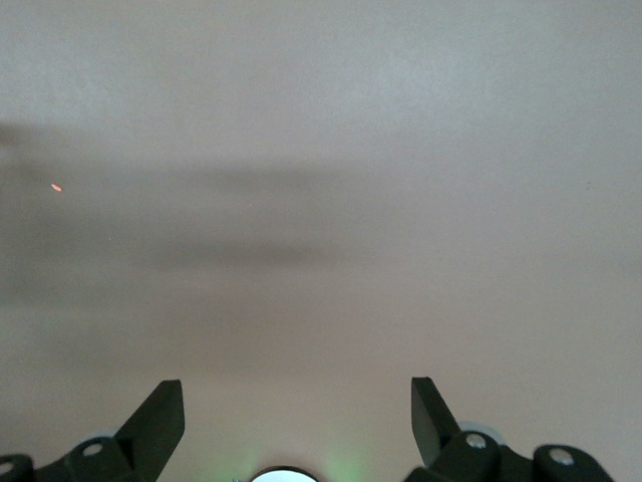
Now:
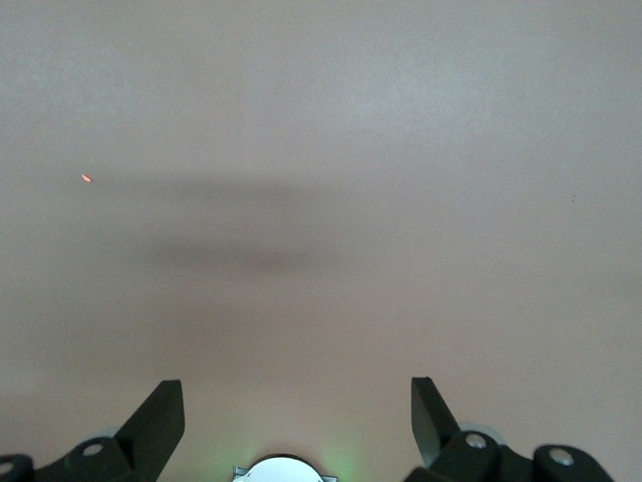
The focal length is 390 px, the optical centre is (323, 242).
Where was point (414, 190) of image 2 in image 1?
[410, 184]
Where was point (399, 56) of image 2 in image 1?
[386, 36]
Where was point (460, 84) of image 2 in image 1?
[456, 64]
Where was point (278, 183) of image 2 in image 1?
[260, 183]
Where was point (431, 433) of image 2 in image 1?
on the gripper
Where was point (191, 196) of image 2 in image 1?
[168, 202]
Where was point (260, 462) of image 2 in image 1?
[261, 475]
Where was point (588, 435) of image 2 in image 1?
[610, 439]
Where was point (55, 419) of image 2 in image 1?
[48, 436]
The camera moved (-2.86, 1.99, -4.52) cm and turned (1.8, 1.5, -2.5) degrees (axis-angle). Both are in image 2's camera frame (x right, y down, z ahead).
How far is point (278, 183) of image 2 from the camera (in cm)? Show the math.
Same point in image 1: (260, 183)
Lens distortion: small
With the camera's turn undone = (260, 183) rotated by (-1.8, -1.5, 2.5) degrees = (252, 192)
Shift in x = 252 - 278 = -26 px
Pixels from centre = 252 - 323 = -71 px
Depth = (focal length * move right - pixels from centre * move ahead) / shift = (390 * (-2.86) - (-71) * (-4.52)) / (-26) = (-1115.4 - 320.92) / (-26) = -1436.32 / (-26) = 55.2 cm
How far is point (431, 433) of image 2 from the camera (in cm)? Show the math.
Same point in image 1: it moves with the camera, so can't triangulate
Depth by eye ~ 12.1 cm
